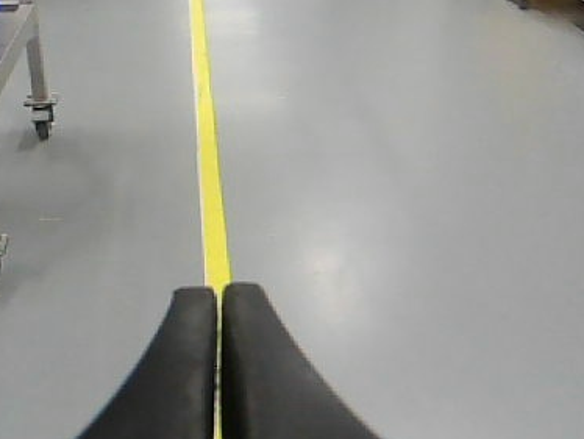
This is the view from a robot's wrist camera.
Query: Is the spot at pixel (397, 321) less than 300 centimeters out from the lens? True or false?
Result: True
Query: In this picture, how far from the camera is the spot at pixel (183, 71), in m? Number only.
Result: 2.653
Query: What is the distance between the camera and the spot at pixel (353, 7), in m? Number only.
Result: 3.313
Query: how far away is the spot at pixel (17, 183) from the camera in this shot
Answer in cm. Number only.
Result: 198.3
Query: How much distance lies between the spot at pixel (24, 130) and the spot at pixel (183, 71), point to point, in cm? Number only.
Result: 64.1
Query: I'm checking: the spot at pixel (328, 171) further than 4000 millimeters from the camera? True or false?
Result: False
